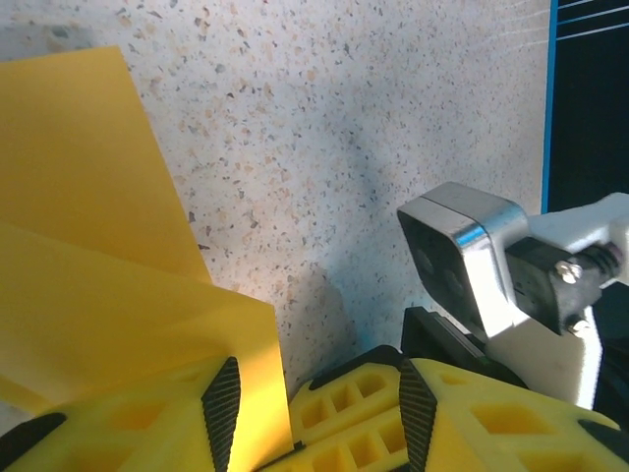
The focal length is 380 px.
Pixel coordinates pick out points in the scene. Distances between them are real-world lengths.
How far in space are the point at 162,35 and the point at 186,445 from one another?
0.099 m

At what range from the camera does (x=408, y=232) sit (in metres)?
0.128

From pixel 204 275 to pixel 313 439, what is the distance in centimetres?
6.7

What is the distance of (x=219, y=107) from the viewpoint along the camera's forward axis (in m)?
0.118

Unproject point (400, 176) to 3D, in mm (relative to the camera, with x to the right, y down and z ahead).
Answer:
(46, -32, 205)

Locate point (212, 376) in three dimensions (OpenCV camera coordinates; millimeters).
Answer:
(-21, 28, 77)

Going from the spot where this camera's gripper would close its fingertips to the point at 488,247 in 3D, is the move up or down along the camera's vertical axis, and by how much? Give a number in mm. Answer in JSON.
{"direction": "up", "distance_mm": 31}

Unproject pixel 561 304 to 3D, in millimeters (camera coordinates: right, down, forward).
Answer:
(61, 17, 94)

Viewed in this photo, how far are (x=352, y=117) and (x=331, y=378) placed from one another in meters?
0.110

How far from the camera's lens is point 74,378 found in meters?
0.077

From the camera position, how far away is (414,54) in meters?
0.205

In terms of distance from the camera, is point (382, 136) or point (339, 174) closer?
point (339, 174)

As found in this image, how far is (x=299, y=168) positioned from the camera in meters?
0.147

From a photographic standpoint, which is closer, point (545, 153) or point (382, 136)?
point (382, 136)

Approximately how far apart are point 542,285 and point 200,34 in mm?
116

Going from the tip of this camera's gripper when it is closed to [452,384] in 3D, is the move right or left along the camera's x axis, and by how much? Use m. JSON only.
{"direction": "right", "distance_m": 0.026}

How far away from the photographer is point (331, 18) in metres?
0.153

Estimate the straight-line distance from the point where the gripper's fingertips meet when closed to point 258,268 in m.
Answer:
0.053

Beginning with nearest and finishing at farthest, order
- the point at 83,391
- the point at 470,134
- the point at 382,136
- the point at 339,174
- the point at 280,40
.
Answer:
the point at 83,391 < the point at 280,40 < the point at 339,174 < the point at 382,136 < the point at 470,134

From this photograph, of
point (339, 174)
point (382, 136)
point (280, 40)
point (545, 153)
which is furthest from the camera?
point (545, 153)

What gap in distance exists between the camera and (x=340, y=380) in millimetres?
150

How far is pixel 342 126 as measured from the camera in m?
0.164

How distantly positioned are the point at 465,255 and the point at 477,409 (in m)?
0.044

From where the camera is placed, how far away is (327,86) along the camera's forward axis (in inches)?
6.08

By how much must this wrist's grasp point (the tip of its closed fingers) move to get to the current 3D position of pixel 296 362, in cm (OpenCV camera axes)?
(-0.9, 1.7, 6.2)

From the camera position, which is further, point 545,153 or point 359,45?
point 545,153

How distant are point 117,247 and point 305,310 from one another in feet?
0.264
